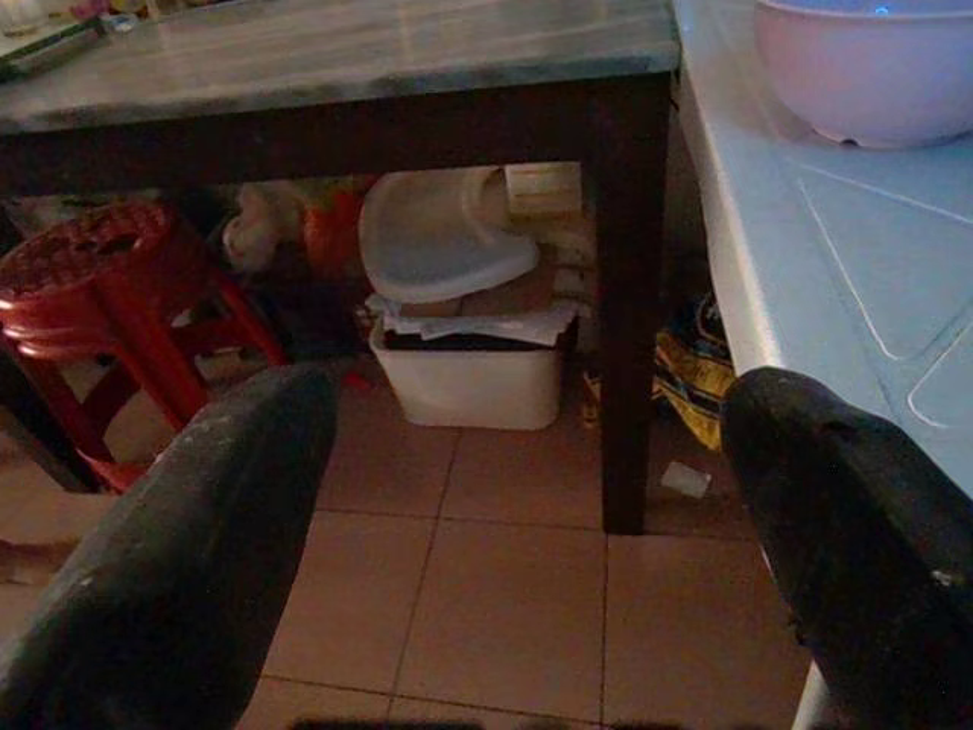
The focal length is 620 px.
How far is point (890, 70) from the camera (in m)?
0.25
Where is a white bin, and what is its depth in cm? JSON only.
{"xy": [475, 388], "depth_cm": 100.3}
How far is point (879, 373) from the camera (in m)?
0.19
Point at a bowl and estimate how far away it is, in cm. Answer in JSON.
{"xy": [876, 72], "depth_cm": 25.2}
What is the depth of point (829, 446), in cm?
7.5
